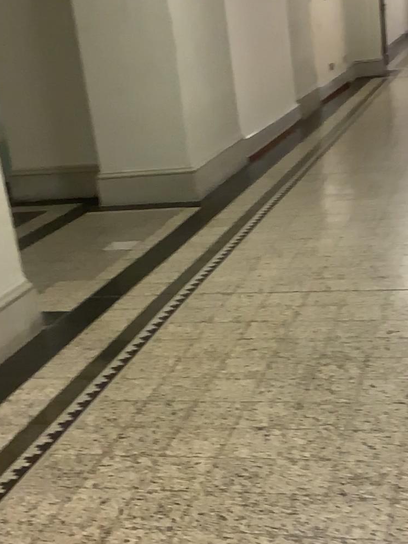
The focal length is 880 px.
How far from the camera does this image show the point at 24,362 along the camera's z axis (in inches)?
153

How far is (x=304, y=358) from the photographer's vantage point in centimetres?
353

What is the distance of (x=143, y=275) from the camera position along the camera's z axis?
4.89m

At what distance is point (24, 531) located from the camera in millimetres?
2605

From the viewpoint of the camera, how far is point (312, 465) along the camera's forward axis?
2738 millimetres

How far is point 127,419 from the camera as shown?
10.6ft

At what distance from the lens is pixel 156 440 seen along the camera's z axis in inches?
120

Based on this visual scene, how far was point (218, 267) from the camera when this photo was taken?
15.9ft

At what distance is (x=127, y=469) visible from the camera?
2.88 meters

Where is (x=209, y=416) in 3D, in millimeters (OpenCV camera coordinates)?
(22, 518, 3167)
